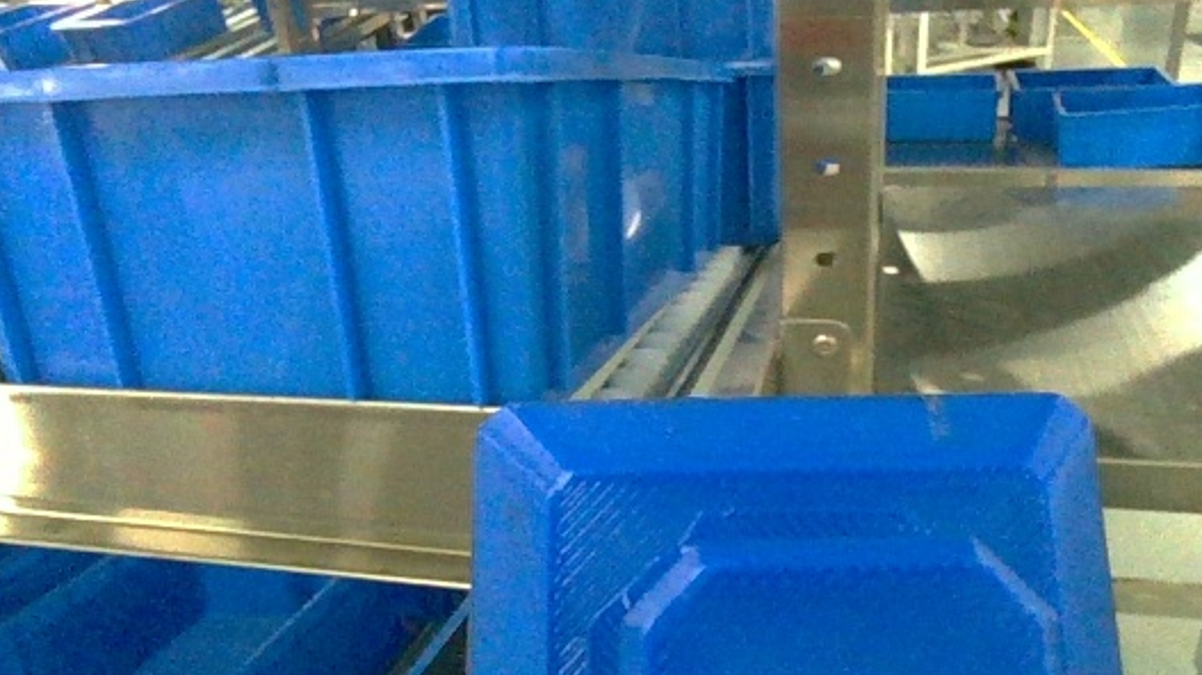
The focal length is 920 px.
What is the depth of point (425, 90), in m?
0.387
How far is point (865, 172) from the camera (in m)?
0.467
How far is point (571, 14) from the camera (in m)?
0.861
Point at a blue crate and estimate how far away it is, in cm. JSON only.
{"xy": [395, 224], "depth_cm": 41.3}
